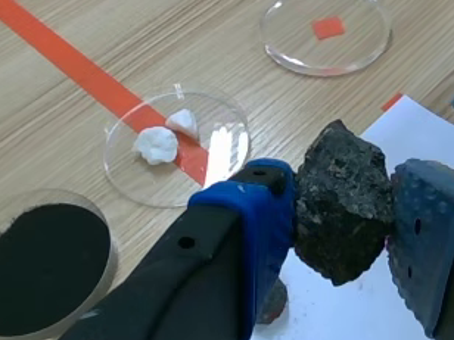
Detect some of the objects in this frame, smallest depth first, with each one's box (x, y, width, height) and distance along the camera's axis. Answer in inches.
white stone: [133, 127, 45, 38], 13.5 in
white stone: [165, 109, 34, 32], 14.0 in
clear petri dish: [103, 84, 148, 124], 14.0 in
red tape strip: [311, 16, 34, 25], 16.2 in

